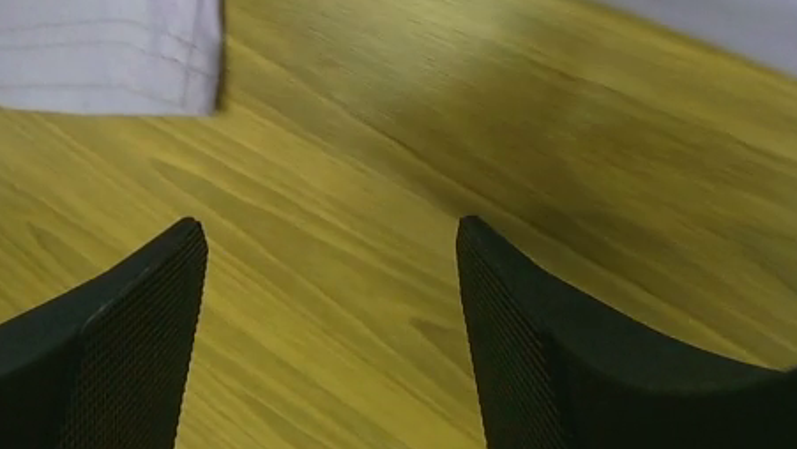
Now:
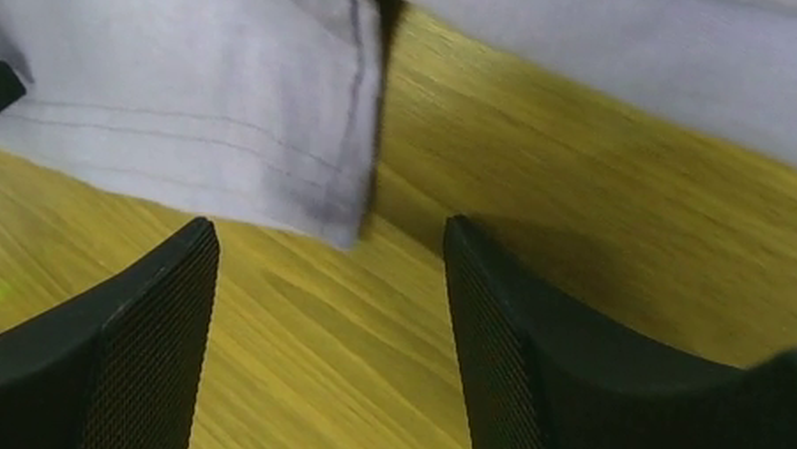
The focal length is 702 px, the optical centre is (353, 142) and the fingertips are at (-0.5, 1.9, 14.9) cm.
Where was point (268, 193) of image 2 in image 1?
[144, 80]
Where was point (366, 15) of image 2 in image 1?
out of view
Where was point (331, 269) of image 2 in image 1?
[202, 144]
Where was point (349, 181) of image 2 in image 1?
[202, 54]
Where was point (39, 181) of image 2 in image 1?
out of view
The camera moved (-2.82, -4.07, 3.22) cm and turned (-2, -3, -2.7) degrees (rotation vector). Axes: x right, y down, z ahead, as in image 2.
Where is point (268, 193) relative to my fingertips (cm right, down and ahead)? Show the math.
In image 1: (144, 80)
Lens distortion: small
Without the rotation = (144, 80) rotated by (2, 3, 2.7) degrees = (186, 47)
Shift in y = 47 - 193 = -146 px
Pixels from centre = 47 - 142 = -95 px
Depth = (focal length × move down - pixels from centre × move ahead) / shift = (702 × (-4.07) - (-95) × 3.22) / (-146) = (-2857.14 - (-305.9)) / (-146) = -2551.24 / (-146) = 17.5 cm
Right of the camera = (x - centre x) × depth / focal length = (268 - 353) × 17.5 / 702 = -2.1 cm
Down from the camera = (y - centre y) × depth / focal length = (193 - 142) × 17.5 / 702 = 1.3 cm
From the fingertips = (right, down, depth) - fingertips = (-2.1, 1.3, 17.5) - (-0.5, 1.9, 14.9) = (-1.6, -0.6, 2.6) cm
If I closed now, would that point be between the fingertips? no
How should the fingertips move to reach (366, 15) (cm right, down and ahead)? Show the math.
In image 1: out of view, so can't triangulate
Depth ≈ 13.5 cm
Right of the camera = (x - centre x) × depth / focal length = (366 - 353) × 13.5 / 702 = 0.2 cm
Down from the camera = (y - centre y) × depth / focal length = (15 - 142) × 13.5 / 702 = -2.4 cm
From the fingertips = (right, down, depth) - fingertips = (0.2, -2.4, 13.5) - (-0.5, 1.9, 14.9) = (0.7, -4.3, -1.4) cm
If I closed now, would that point be between the fingertips? no
